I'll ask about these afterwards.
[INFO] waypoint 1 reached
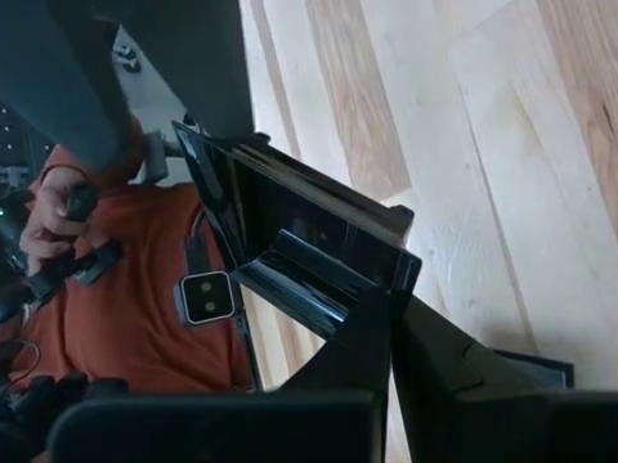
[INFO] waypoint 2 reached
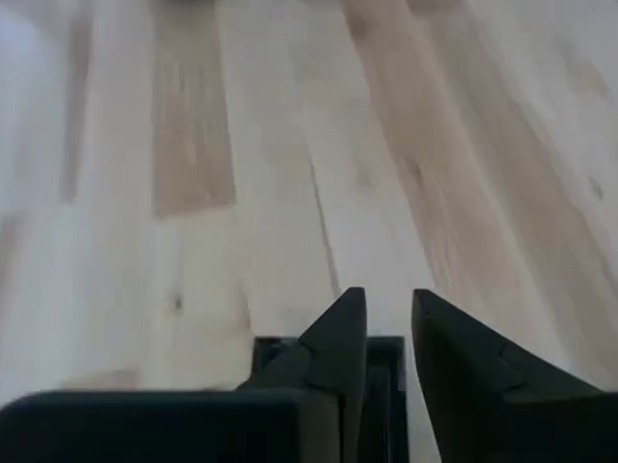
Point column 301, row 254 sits 20 cm from the camera.
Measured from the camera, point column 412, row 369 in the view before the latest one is 8 cm away.
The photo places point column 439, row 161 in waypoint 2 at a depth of 21 cm.
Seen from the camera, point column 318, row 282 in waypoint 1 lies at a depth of 12 cm.
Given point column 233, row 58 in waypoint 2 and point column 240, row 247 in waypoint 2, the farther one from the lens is point column 233, row 58 in waypoint 2.
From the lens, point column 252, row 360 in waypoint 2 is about 18 cm away.
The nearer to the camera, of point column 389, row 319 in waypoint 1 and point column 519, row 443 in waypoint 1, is point column 519, row 443 in waypoint 1.
